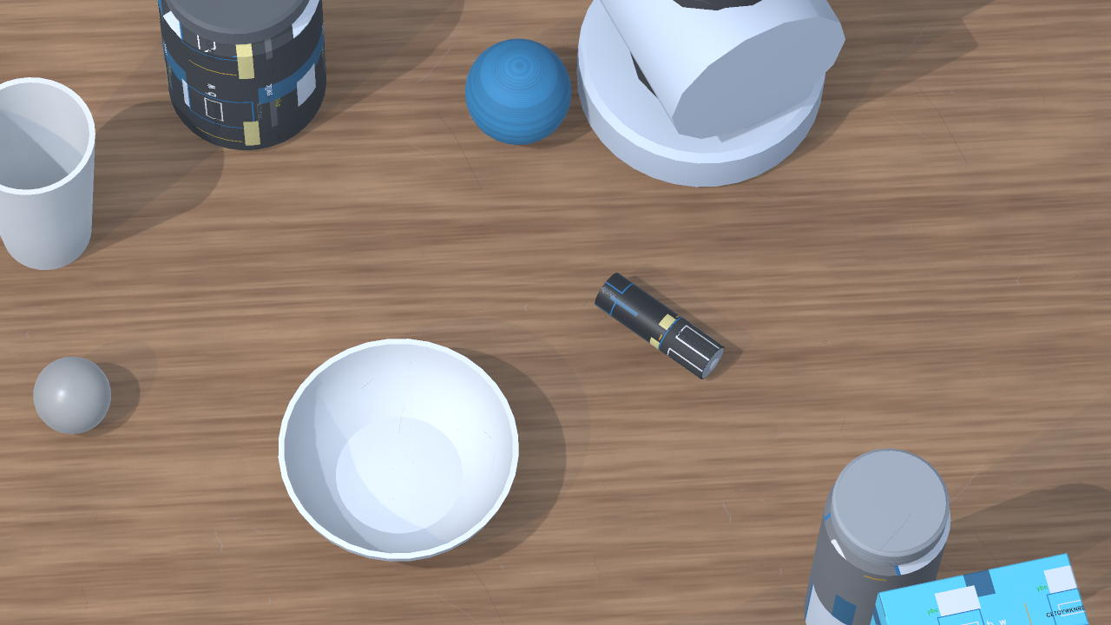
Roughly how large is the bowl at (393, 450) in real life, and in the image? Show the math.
True span ≈ 12.1 cm
Edges: (279, 450), (517, 450)
Apparent span = 517 − 279 = 238 px
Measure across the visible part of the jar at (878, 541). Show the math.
True span ≈ 6.0 cm
Edges: (819, 529), (941, 555)
Apparent span = √((941 − 819)² + (555 − 529)²) = 125 px
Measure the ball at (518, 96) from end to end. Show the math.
True span ≈ 5.6 cm
Edges: (518, 38), (518, 144)
Apparent span = 144 − 38 = 106 px
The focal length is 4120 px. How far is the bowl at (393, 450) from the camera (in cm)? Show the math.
Depth = focal length × true span / apparent span = 4120 × 12.1 / 238 = 209.5 cm
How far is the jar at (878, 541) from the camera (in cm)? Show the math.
Depth = focal length × true span / apparent span = 4120 × 6.0 / 125 = 197.8 cm
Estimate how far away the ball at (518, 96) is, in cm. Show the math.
Depth = focal length × true span / apparent span = 4120 × 5.6 / 106 = 217.7 cm
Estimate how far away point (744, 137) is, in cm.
218.1
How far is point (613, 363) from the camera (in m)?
2.161
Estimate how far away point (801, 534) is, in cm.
212.1
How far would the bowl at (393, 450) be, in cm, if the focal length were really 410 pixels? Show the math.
Depth = focal length × true span / apparent span = 410 × 12.1 / 238 = 20.8 cm
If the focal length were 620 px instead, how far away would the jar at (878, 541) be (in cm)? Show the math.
Depth = focal length × true span / apparent span = 620 × 6.0 / 125 = 29.8 cm
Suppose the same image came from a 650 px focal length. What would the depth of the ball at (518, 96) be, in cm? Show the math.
Depth = focal length × true span / apparent span = 650 × 5.6 / 106 = 34.3 cm
